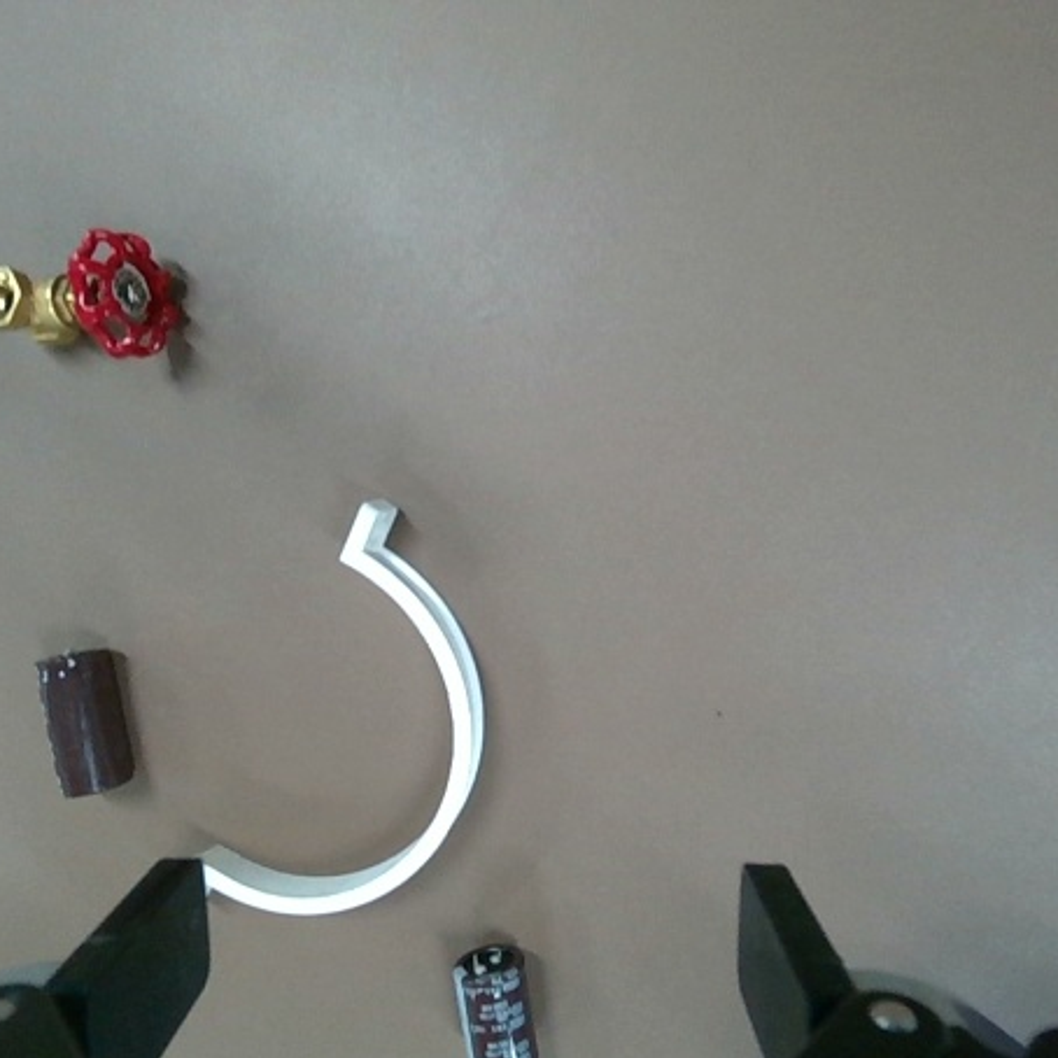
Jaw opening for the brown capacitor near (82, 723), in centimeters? Something like 3.6 centimeters.
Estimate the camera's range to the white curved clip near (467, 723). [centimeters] Maybe 35.9 centimeters.
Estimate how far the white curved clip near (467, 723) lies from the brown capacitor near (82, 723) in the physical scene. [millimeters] Estimated: 172 millimeters.
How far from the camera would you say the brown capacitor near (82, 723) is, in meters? Roughly 0.390 meters.
